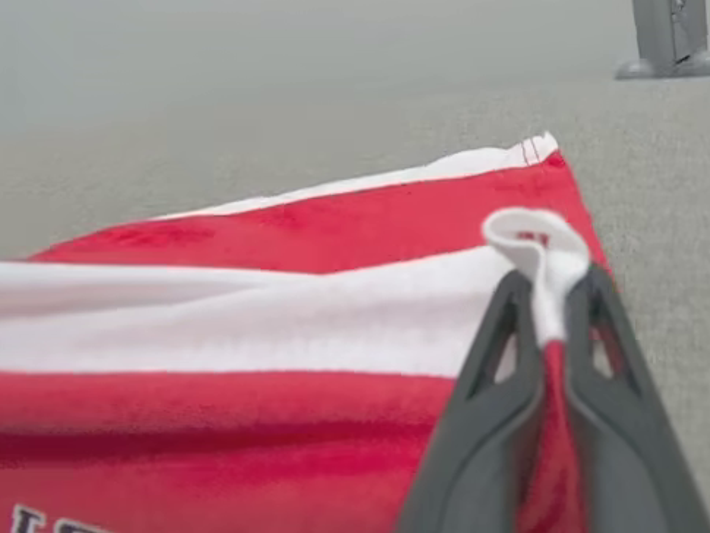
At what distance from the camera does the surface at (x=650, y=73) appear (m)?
0.659
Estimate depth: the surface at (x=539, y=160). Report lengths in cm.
33.7
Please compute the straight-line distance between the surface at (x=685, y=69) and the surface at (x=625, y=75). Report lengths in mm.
59
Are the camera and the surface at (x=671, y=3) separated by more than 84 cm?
nope
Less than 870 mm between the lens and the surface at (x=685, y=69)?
yep
